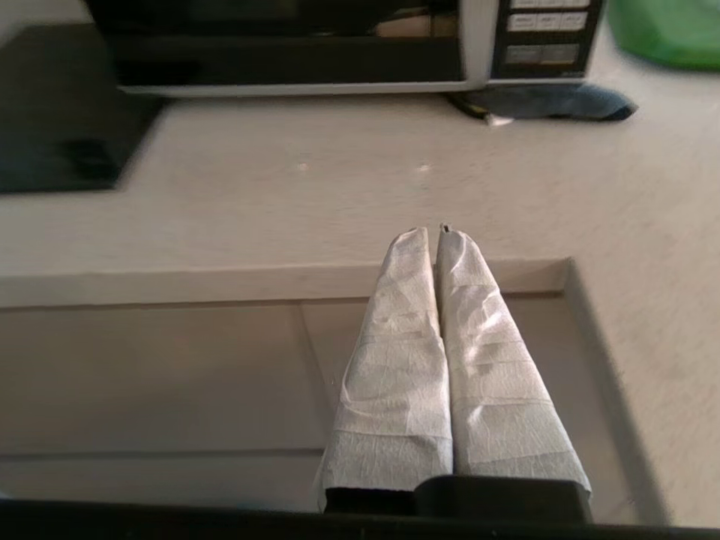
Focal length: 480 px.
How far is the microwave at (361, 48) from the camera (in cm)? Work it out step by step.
Real size ≈ 47.3 cm
Edge pixels: (107, 48), (591, 48)
Apparent size = 591 - 107 = 484 px
Depth = focal length * real size / apparent size = 480 * 47.3 / 484 = 46.9 cm
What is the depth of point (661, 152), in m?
0.449
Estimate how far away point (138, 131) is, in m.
0.503
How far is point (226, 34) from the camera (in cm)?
46.6
